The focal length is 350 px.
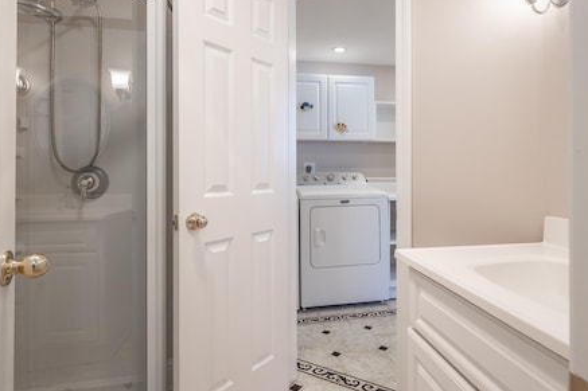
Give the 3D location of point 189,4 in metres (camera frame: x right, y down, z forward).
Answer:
(-0.38, -0.71, 1.29)

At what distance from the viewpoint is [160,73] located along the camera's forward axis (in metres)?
1.52

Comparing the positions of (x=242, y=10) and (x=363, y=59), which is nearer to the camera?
(x=242, y=10)

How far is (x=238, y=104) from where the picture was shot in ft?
4.98

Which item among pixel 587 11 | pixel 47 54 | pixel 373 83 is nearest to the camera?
pixel 587 11

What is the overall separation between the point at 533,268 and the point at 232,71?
1.32 meters

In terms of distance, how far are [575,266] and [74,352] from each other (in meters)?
1.78

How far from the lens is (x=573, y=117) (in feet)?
0.92

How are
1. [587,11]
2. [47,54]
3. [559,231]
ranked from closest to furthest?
1. [587,11]
2. [559,231]
3. [47,54]

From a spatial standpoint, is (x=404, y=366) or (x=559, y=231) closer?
(x=559, y=231)

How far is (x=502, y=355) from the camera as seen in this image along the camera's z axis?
0.68 meters

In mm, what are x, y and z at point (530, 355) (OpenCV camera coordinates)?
(427, 286, 615)

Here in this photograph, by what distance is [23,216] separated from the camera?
1.41 meters

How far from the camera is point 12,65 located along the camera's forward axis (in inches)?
29.7

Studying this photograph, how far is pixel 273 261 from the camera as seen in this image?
1.75 m

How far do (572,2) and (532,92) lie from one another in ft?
3.83

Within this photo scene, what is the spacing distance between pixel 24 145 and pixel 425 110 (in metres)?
1.54

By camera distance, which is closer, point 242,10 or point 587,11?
point 587,11

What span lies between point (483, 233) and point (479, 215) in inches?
2.8

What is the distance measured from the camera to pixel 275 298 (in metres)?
1.76

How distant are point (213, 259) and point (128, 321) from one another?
0.48m

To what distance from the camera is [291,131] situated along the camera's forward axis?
1.80 metres

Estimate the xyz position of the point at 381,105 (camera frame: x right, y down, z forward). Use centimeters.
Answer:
(97, -100, 373)
